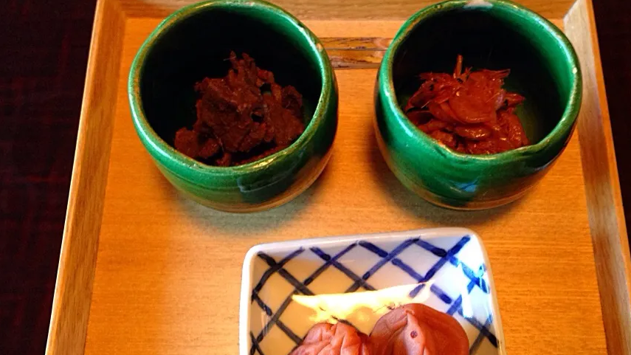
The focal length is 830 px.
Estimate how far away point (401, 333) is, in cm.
30.1
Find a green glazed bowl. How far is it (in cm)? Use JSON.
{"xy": [209, 57], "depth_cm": 34.0}
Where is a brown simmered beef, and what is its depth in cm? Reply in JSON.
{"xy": [241, 116], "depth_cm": 32.4}
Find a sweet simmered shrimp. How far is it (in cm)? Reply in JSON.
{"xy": [468, 111], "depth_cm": 32.3}
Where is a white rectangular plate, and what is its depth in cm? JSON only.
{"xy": [361, 301], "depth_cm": 32.5}
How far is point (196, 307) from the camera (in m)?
0.327
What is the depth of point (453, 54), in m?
0.343
